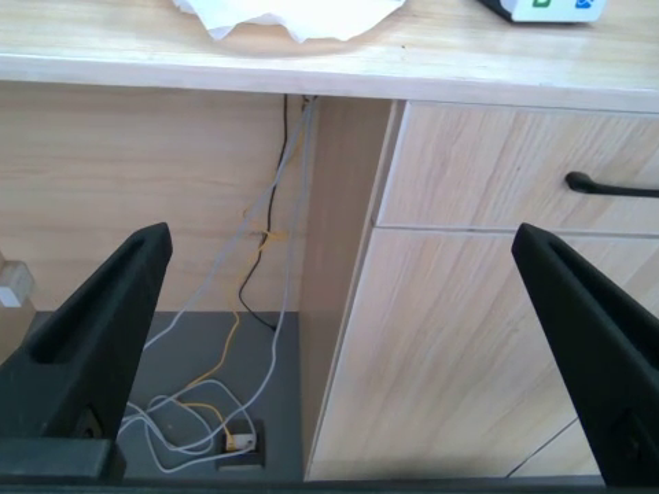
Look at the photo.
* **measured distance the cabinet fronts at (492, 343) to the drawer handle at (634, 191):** 25.7cm.
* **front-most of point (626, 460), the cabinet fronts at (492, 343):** Point (626, 460).
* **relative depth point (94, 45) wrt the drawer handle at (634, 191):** -10.2cm.
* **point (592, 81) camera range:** 36.3cm.
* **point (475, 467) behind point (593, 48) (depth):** 53.6cm.
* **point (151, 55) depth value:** 32.1cm.
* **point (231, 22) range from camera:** 31.9cm.
